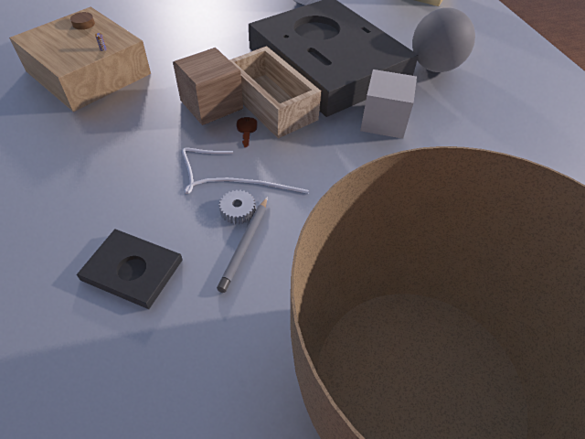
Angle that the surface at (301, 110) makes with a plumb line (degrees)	0
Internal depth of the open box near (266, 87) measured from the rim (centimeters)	2.9
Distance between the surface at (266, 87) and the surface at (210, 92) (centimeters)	7.7
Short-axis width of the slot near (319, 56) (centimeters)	1.0
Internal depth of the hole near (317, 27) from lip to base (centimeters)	0.8
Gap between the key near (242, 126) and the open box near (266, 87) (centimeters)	0.4
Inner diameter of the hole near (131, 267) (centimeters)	2.2
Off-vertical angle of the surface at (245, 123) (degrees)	89
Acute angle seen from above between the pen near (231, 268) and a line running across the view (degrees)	71
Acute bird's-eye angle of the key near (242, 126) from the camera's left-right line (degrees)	90
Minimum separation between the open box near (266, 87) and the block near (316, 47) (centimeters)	0.9
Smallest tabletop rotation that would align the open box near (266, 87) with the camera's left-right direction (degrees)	54
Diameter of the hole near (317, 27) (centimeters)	5.4
